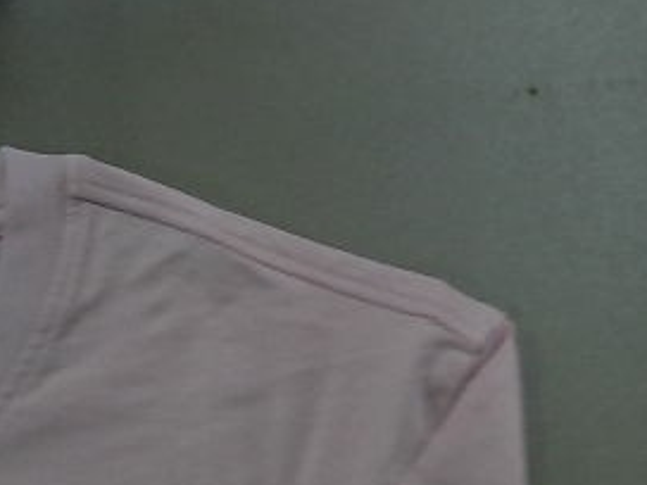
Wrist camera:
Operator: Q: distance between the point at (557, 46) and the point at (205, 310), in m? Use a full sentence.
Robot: The direct distance between the point at (557, 46) and the point at (205, 310) works out to 0.132 m.
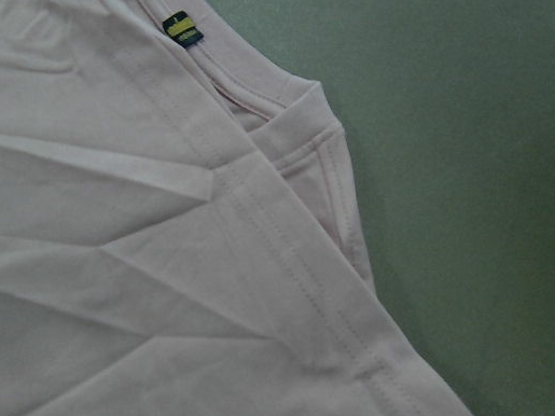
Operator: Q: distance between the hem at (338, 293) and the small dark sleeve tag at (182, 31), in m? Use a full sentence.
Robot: The direct distance between the hem at (338, 293) and the small dark sleeve tag at (182, 31) works out to 0.130 m.
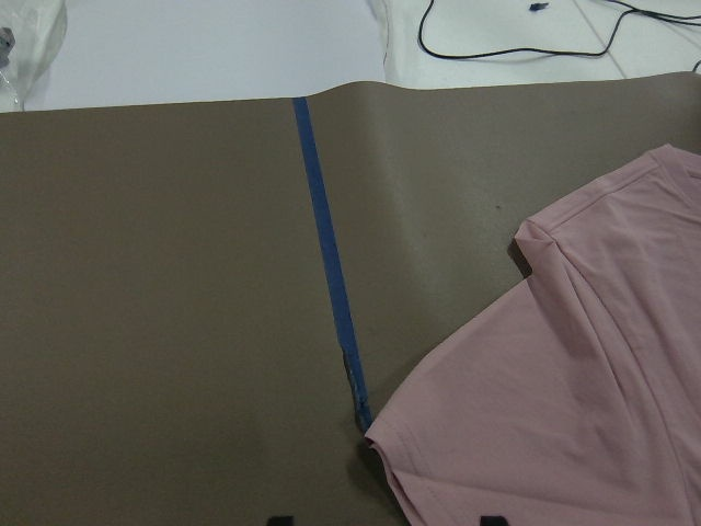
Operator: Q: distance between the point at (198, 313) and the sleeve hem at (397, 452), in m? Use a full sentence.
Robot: The direct distance between the point at (198, 313) and the sleeve hem at (397, 452) works out to 0.131 m.
